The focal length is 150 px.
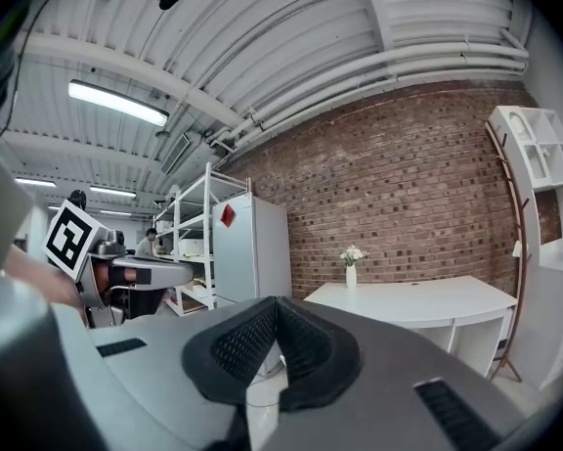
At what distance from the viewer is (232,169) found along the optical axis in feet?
7.523

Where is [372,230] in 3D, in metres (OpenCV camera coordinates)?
(0.756, 0.039, 1.122)

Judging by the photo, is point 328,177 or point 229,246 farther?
point 328,177

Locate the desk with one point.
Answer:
(414, 302)

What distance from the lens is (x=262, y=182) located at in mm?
1874

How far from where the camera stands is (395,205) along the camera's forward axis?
1.031 m

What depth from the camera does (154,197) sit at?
390.9 cm

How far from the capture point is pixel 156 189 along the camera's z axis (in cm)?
361.9

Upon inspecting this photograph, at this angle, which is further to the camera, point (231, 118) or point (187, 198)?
point (187, 198)

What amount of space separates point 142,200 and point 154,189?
0.865 m

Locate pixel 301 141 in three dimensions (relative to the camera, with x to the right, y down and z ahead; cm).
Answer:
(23.4, -97.5, 158.6)

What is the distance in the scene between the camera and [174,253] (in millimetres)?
1845

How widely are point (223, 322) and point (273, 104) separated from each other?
179.6cm

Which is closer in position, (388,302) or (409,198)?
(388,302)

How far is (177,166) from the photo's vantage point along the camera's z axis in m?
2.349

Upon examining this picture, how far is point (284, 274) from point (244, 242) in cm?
53.7

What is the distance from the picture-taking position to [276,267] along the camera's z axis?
125.1 cm

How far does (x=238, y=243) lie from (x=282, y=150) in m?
1.284
